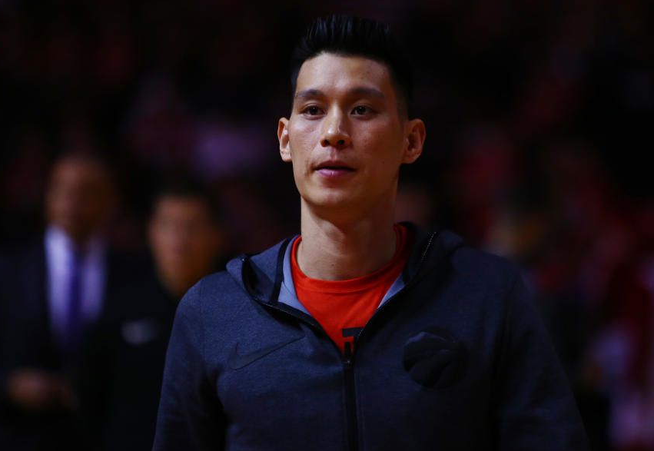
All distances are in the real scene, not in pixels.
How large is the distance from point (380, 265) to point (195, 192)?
12.9 feet

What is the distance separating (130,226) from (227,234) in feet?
2.23

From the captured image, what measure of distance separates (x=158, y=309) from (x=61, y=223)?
172 centimetres

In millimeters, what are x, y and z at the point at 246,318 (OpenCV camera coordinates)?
(-169, 195, 4192)

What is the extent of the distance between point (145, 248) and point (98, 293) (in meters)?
5.20

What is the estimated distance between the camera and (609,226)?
532 inches

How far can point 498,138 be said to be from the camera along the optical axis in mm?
15367

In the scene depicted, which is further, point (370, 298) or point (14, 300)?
point (14, 300)

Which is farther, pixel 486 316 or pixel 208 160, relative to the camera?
pixel 208 160

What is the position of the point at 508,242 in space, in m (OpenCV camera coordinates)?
(0.81, 0.08, 8.95)

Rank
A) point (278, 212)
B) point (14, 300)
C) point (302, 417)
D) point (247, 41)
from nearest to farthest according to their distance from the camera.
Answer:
point (302, 417), point (14, 300), point (278, 212), point (247, 41)

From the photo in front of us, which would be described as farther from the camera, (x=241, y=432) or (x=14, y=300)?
(x=14, y=300)

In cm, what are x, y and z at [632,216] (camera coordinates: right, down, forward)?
(218, -7, 1429)

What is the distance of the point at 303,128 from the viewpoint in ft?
13.8

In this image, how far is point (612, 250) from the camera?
12.8 meters

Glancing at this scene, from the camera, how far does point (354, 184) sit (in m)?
4.14

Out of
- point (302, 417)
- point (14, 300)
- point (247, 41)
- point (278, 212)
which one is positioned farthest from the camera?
point (247, 41)

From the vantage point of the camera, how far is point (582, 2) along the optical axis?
696 inches

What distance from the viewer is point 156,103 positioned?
15.8 metres

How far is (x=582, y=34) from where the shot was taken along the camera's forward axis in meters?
17.0

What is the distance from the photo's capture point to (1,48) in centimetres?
1616

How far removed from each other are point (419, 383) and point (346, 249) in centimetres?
49

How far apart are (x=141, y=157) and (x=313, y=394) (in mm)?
11357
